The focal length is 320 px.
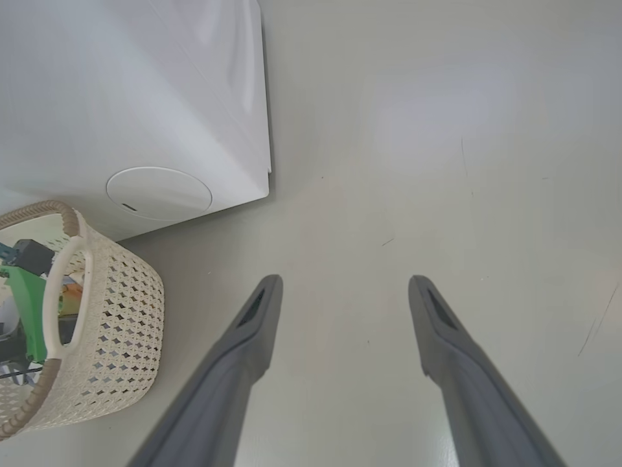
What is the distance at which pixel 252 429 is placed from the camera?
0.317 metres

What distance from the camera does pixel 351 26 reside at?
493 millimetres

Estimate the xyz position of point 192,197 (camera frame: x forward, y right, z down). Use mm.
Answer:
(377, -135, -41)

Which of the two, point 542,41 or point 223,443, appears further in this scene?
point 542,41

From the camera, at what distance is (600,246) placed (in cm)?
27.2

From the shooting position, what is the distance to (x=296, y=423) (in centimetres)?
30.5

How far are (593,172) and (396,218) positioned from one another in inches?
7.81

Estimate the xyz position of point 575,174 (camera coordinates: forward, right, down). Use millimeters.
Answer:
(301, 265, -59)

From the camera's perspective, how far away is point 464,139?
1.169 feet

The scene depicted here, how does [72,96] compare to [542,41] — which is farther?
[542,41]

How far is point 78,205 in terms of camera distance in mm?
366

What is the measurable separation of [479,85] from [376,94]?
0.127 metres

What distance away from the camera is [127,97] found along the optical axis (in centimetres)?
24.7

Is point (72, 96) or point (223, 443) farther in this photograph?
point (72, 96)

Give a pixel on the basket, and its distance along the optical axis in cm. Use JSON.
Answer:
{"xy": [115, 338], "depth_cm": 31.8}

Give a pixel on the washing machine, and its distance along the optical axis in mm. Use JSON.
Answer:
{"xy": [115, 97], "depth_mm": 247}

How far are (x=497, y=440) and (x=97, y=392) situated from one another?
0.345 meters

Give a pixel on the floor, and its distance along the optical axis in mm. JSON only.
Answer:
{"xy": [503, 195], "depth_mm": 319}

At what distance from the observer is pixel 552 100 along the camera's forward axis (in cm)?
33.8

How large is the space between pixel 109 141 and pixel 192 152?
67mm
